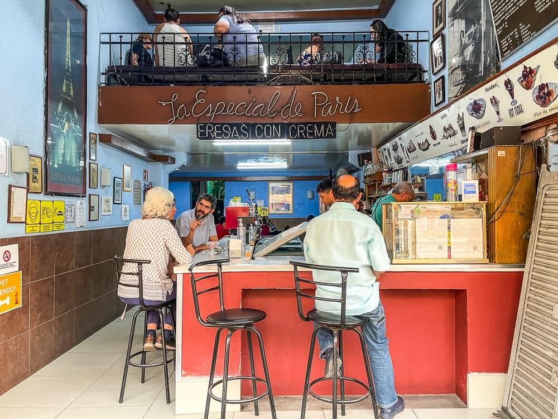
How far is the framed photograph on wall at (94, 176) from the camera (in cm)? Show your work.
Endpoints: (93, 161), (93, 188)
Actual size ~ 35.8 cm
Apparent size = 188 - 161 = 27 px
Focal length ~ 390 px
Depth = focal length * actual size / apparent size = 390 * 35.8 / 27 = 517.1 cm
